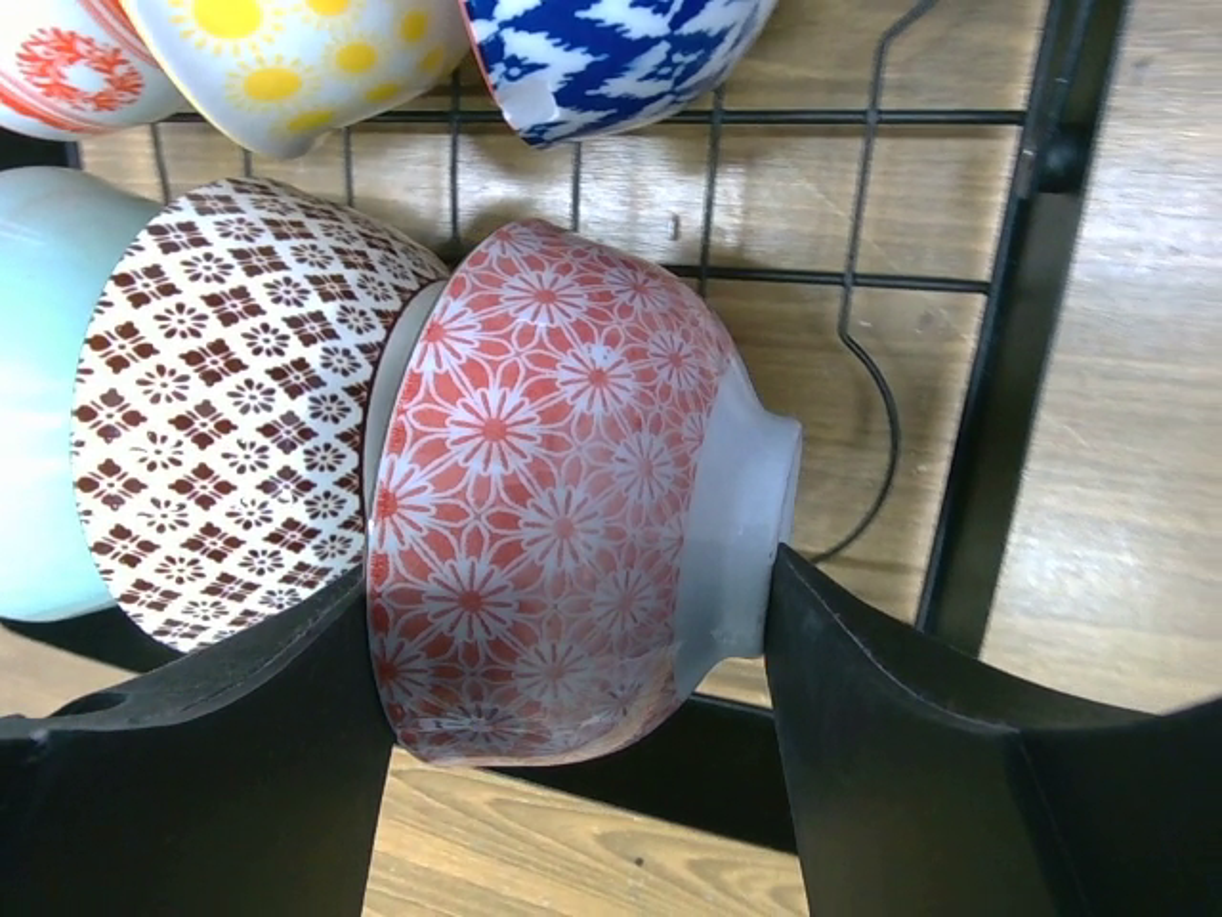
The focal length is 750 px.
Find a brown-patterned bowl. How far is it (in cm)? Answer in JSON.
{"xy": [249, 314], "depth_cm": 13.9}
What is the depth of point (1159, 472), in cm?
18.8
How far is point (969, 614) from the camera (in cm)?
16.0
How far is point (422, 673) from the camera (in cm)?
11.4
